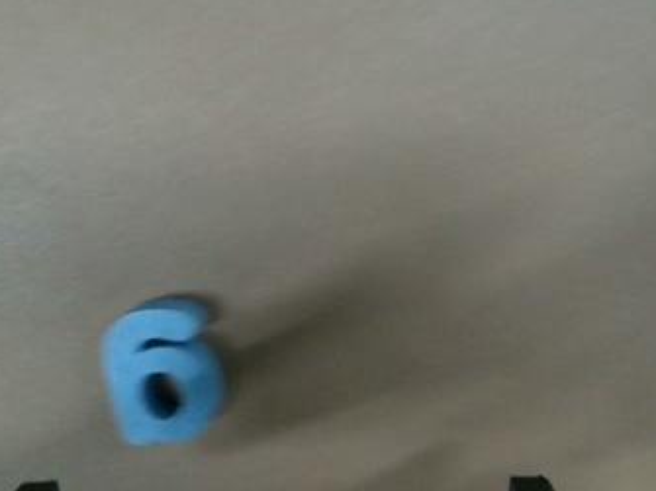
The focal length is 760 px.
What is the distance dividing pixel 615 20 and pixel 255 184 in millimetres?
84

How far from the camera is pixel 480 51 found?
15.9 cm

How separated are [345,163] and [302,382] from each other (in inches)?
2.09

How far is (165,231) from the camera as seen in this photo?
174 millimetres

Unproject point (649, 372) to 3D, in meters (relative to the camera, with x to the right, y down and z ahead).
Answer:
(0.073, 0.029, 0.172)

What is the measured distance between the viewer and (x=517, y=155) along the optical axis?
6.43 inches

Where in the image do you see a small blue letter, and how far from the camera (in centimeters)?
(163, 374), 18.1 centimeters

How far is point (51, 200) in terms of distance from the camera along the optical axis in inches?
6.88

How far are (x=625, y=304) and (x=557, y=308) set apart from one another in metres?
0.015

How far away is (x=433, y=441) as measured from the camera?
0.593 ft

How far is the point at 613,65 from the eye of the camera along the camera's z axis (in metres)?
0.157

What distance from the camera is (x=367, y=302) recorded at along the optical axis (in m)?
0.174

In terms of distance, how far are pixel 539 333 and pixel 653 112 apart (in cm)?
5.4

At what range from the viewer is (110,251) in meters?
0.177

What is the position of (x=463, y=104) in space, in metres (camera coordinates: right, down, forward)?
(0.029, -0.030, 0.162)
